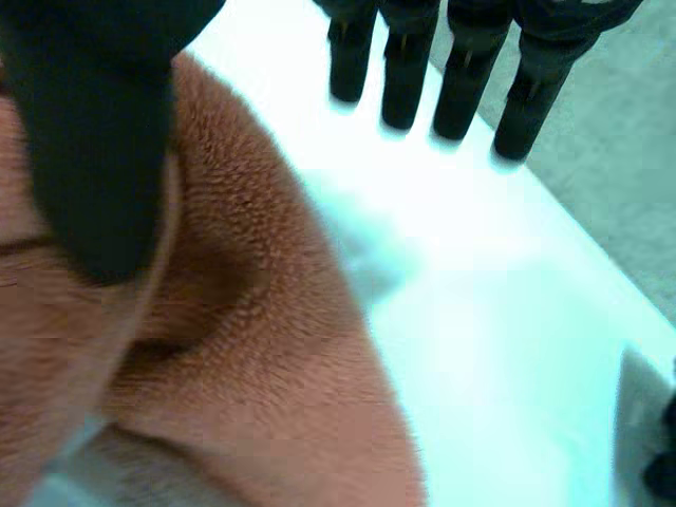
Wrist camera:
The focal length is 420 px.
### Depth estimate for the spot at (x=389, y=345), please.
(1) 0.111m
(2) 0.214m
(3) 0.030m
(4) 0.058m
2

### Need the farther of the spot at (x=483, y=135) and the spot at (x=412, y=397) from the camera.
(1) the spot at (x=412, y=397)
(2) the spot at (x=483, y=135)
2

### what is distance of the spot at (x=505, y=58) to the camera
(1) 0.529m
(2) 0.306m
1

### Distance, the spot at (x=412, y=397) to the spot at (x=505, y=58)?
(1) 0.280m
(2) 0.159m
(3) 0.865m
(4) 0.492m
4

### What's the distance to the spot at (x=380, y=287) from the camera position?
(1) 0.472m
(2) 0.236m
2

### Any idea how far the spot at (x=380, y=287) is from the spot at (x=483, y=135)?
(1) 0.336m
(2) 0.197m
1

